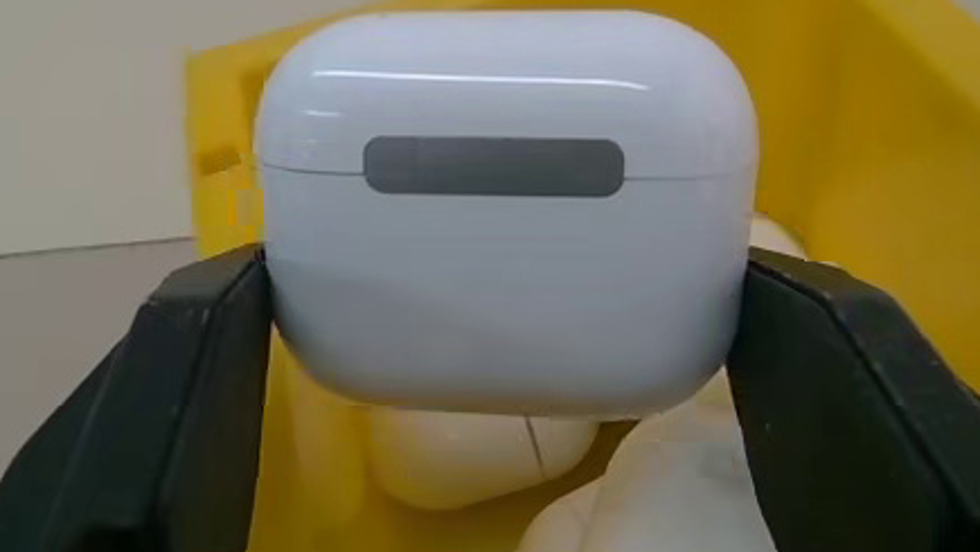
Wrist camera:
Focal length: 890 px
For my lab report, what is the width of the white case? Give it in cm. Best guess: 4.9 cm.
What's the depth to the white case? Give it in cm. Maybe 8.5 cm.
